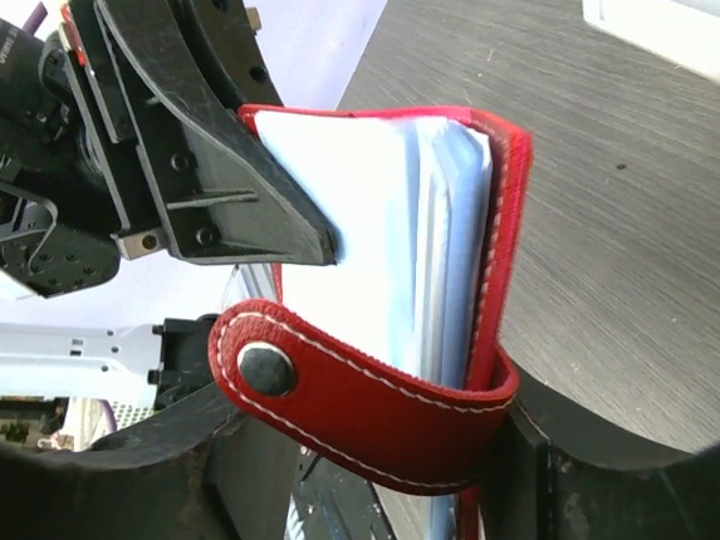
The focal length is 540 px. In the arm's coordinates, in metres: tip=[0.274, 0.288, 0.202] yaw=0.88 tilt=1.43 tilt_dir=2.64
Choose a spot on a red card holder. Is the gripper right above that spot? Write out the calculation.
Red card holder: at (406, 430)
Spot straight below the gripper: (704, 423)
Error right in the image ≈ 0.049 m (as if seen from straight overhead; perspective puts the point's pixel left of the landing spot)
Error up in the image ≈ -0.035 m
Image right, in the arm's axes = (cos(yaw), sin(yaw)) = (cos(0.88), sin(0.88)) = (0.637, 0.771)
Image up, in the arm's axes = (-sin(yaw), cos(yaw)) = (-0.771, 0.637)
Move = error right × image right + error up × image up = 0.049 × (0.637, 0.771) + (-0.035) × (-0.771, 0.637) = (0.058, 0.015) m
Target = tip + move = (0.274, 0.288) + (0.058, 0.015) = (0.332, 0.303) m
Length of the move = √(0.058² + 0.015²) = 0.060 m
Lined up (within 0.02 m)? 0.060 ≥ 0.02, so no
